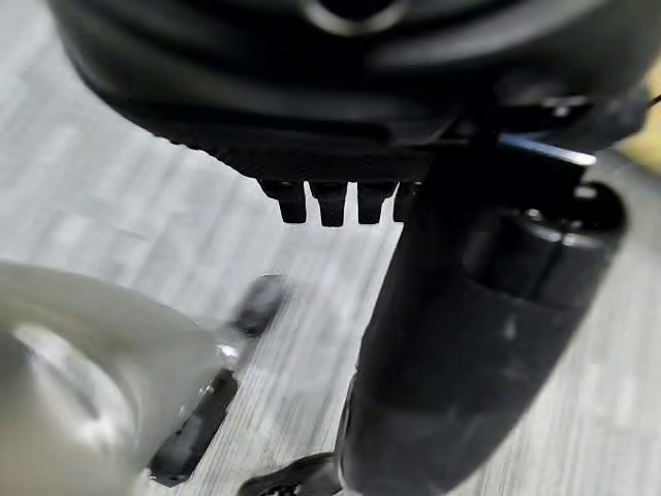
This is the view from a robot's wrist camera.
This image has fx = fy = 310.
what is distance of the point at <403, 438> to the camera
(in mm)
About 75 mm.
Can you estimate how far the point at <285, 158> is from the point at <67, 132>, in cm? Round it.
About 79 cm.
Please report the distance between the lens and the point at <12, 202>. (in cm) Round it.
About 56 cm.
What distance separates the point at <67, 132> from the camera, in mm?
About 604 mm.
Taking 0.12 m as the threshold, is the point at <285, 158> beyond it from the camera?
No.
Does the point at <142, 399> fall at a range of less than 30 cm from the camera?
Yes.
